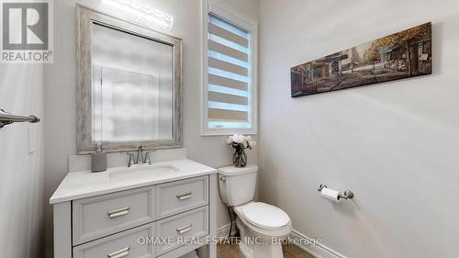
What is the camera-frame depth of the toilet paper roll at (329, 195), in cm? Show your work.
Edges: (320, 191), (338, 197)
Physical size across the view ≈ 14.7 cm
Apparent size = √((338 - 320)² + (197 - 191)²) = 19 px
Focal length ≈ 190 px
Distance from the camera = focal length · physical size / apparent size = 190 · 14.7 / 19 = 147.0 cm
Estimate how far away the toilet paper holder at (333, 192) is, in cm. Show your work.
Edges: (317, 189), (352, 198)
Physical size across the view ≈ 27.2 cm
Apparent size = √((352 - 317)² + (198 - 189)²) = 36 px
Distance from the camera = focal length · physical size / apparent size = 190 · 27.2 / 36 = 143.6 cm
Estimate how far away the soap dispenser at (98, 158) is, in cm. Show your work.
Edges: (99, 141), (99, 172)
Physical size across the view ≈ 19.1 cm
Apparent size = 172 - 141 = 31 px
Distance from the camera = focal length · physical size / apparent size = 190 · 19.1 / 31 = 117.1 cm
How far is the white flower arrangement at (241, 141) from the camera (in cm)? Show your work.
Edges: (226, 138), (256, 144)
Physical size across the view ≈ 29.4 cm
Apparent size = √((256 - 226)² + (144 - 138)²) = 31 px
Distance from the camera = focal length · physical size / apparent size = 190 · 29.4 / 31 = 180.2 cm
